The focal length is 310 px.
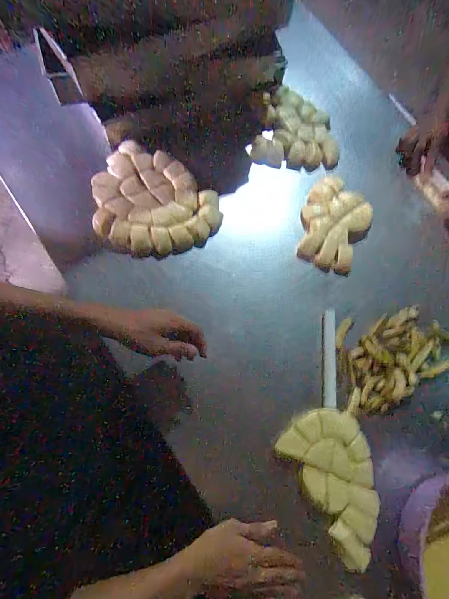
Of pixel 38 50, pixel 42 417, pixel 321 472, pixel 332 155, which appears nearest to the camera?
pixel 42 417

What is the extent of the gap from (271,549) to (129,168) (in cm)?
70.3

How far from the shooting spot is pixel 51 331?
399 millimetres

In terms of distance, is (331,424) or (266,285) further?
(266,285)

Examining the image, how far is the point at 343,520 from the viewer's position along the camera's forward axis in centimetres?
47.5

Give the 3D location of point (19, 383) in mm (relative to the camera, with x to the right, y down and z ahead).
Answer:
(-242, 100, 375)

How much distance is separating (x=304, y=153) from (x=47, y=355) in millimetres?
658

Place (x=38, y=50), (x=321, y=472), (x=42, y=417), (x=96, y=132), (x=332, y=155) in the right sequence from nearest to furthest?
(x=42, y=417), (x=321, y=472), (x=38, y=50), (x=96, y=132), (x=332, y=155)

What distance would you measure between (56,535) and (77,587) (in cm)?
5.7

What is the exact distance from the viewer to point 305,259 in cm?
64.3

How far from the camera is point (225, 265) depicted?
625mm

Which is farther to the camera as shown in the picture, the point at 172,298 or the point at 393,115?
the point at 393,115

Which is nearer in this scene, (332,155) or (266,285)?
(266,285)

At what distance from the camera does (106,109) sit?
63.4 centimetres

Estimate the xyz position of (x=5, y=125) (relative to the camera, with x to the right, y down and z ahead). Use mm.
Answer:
(-433, -344, 666)

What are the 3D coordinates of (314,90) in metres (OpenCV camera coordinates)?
(0.218, -0.498, 0.769)

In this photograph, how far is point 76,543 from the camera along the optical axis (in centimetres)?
34.0

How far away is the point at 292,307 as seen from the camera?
2.041 feet

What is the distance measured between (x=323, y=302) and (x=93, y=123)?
570mm

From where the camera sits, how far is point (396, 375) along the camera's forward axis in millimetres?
563

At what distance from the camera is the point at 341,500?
48.3 cm

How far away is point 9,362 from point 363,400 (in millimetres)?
554

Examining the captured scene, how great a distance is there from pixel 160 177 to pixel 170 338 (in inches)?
14.02
